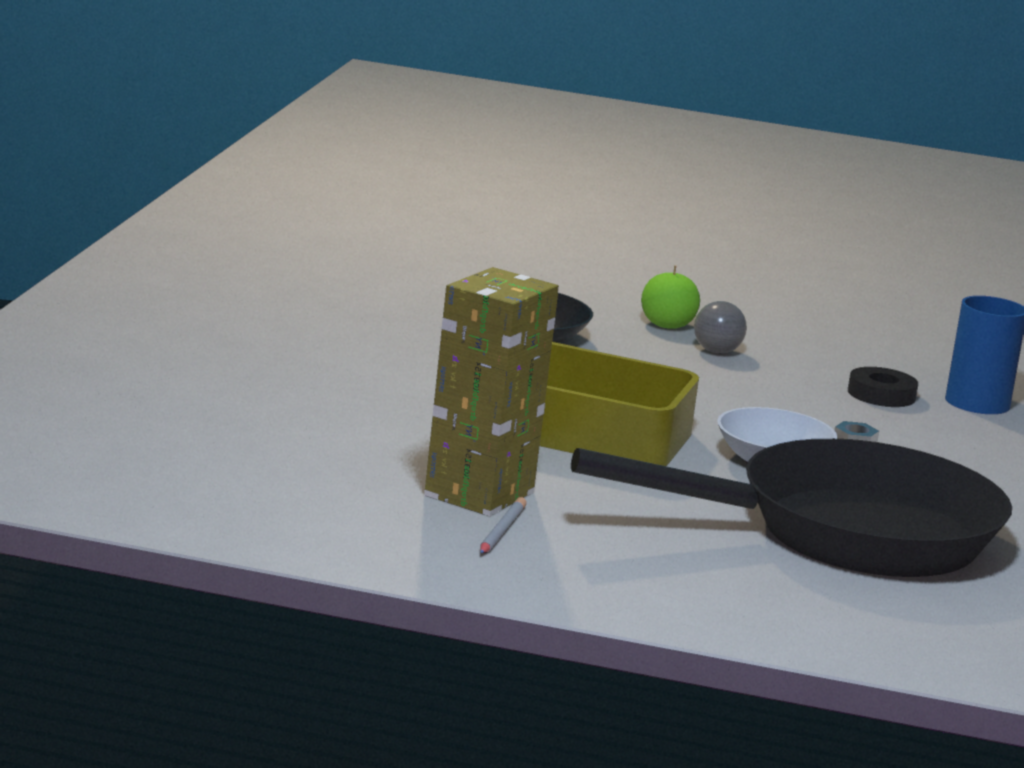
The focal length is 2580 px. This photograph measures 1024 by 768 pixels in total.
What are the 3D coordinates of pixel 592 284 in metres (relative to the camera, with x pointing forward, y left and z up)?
(2.962, -0.093, 0.114)

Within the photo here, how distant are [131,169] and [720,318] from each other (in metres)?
2.335

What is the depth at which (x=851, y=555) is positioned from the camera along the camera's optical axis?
2.229m

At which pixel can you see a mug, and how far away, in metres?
(985, 355), 2.658 metres

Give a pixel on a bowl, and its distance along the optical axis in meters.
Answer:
(767, 428), 2.517 meters

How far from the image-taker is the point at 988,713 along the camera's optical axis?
201.5 cm

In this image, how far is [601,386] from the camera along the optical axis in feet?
8.364

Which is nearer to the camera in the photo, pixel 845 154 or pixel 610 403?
pixel 610 403

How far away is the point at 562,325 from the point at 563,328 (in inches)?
3.45

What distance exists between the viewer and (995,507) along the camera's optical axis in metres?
2.331

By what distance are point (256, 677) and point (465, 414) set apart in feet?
4.491

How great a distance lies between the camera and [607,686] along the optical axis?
3.626 m

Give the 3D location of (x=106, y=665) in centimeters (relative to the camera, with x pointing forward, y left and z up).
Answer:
(351.9, 55.4, -38.4)

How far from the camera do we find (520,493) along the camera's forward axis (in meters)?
2.309

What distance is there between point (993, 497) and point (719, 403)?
0.367m

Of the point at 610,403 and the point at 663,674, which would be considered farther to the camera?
the point at 610,403

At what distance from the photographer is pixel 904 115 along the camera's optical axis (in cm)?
483.7

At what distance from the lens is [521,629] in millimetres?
2076

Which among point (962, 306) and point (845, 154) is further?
point (845, 154)
